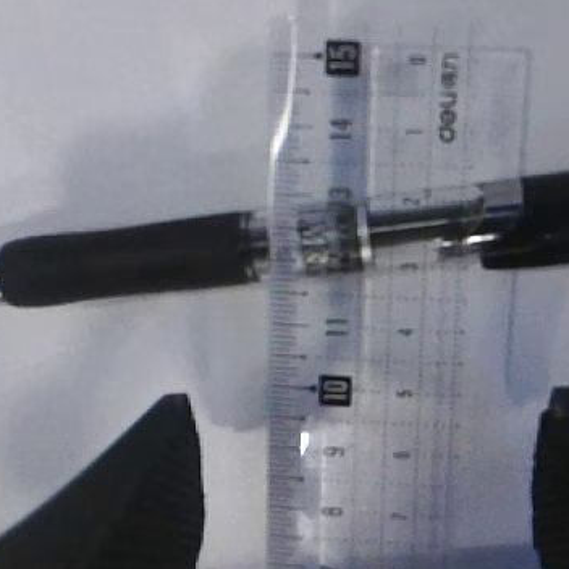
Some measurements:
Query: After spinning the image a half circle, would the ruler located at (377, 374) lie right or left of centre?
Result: left
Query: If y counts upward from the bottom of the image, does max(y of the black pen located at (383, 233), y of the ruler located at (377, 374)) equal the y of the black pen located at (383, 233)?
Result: yes
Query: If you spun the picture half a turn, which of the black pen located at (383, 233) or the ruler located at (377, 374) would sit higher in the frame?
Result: the ruler
